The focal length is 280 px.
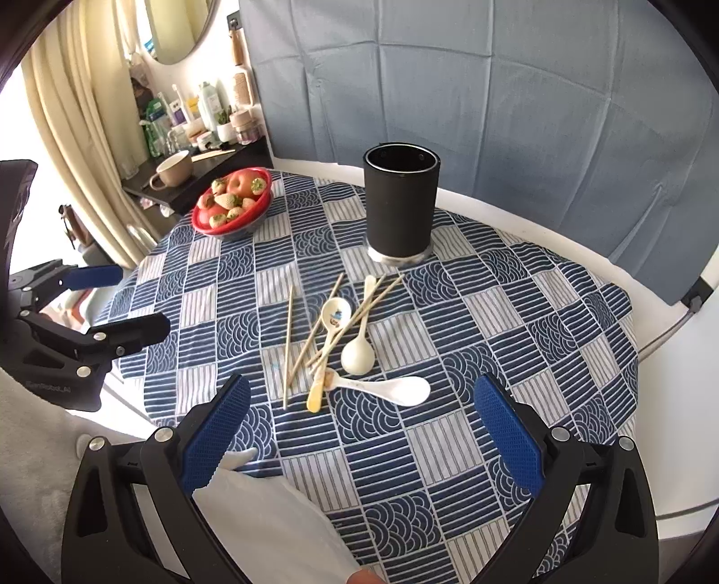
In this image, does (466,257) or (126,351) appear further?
(466,257)

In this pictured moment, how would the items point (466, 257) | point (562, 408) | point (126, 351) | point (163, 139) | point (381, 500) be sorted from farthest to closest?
point (163, 139), point (466, 257), point (562, 408), point (381, 500), point (126, 351)

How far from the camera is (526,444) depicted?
6.7 centimetres

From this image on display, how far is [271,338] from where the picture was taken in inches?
14.44

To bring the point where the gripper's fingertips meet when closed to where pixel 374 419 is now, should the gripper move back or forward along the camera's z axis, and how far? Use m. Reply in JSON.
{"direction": "forward", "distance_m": 0.171}

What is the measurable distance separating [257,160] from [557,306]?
82.5 centimetres

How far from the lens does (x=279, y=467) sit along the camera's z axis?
0.878 ft

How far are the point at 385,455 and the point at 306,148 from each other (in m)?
0.708

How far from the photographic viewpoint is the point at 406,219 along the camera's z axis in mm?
369

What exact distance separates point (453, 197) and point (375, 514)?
22.60 inches

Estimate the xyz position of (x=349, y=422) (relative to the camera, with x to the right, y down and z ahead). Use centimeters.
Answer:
(-1.1, 14.4, 29.9)

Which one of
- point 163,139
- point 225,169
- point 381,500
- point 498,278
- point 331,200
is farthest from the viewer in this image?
point 163,139

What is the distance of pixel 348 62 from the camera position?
0.403 metres

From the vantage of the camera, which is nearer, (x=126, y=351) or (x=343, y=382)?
(x=126, y=351)

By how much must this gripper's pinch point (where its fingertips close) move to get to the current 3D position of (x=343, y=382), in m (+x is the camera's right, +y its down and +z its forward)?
(-0.019, 0.065, 0.194)

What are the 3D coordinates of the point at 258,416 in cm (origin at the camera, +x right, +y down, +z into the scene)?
(-12.5, 14.6, 30.6)

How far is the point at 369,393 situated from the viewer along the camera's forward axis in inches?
12.54

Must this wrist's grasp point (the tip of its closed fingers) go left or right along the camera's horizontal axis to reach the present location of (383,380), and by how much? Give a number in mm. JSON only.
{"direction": "right", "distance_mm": 29}

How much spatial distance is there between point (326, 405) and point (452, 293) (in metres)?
0.241

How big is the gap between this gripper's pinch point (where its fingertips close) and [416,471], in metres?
0.212

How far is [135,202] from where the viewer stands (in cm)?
79.9

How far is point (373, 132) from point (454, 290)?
0.384 meters

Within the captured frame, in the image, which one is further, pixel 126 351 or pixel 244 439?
pixel 244 439

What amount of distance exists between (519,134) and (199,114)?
933mm

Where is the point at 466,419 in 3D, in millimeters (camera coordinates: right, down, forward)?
(128, 144, 289)

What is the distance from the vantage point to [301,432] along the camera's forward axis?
293mm

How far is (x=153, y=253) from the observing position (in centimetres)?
50.7
